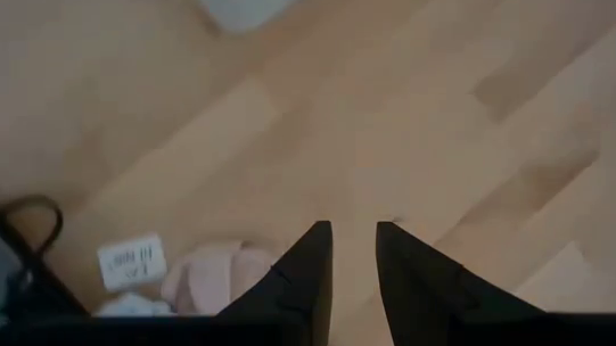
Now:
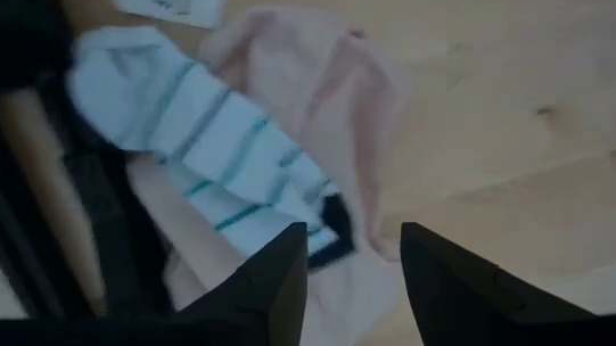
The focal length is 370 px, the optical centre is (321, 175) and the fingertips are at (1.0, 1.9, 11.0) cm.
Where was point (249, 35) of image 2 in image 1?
[186, 269]
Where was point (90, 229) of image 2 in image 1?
out of view
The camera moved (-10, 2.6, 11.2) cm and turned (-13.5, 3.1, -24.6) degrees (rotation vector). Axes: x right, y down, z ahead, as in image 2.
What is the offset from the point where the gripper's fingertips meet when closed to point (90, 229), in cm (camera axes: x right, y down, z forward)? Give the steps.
Same point in image 1: out of view, so can't triangulate
Estimated depth ≈ 18.5 cm
Right of the camera = (x - centre x) · depth / focal length = (90 - 321) · 18.5 / 370 = -11.6 cm
Down from the camera = (y - centre y) · depth / focal length = (229 - 175) · 18.5 / 370 = 2.7 cm
From the fingertips = (right, down, depth) - fingertips = (-11.6, 2.7, 18.5) - (1.0, 1.9, 11.0) = (-12.6, 0.8, 7.5) cm
Is that point where the fingertips would close? no
